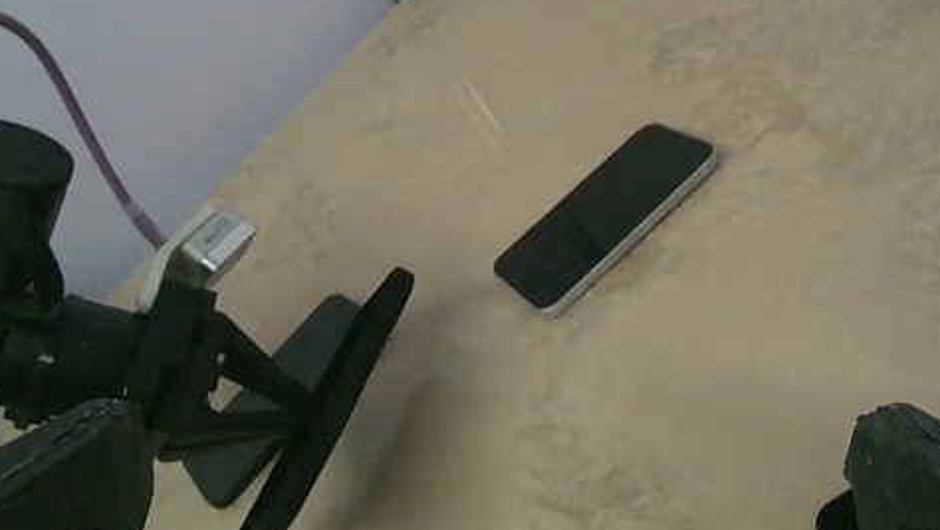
<question>How far left or right should I steer the arm to line up with the black phone case @ [227, 471]? Report lengths in mm. Tell me briefly.</question>
<answer>166 mm left, roughly.</answer>
<question>Suppose you drive the end effector forward by 470 mm. Would you still come up short of the black phone case @ [227, 471]?</question>
<answer>no</answer>
<question>In the wrist-mounted camera's frame, is an up or a down shift needed to point at the black phone case @ [227, 471]? Tell me briefly.</question>
<answer>Down, in the image.</answer>
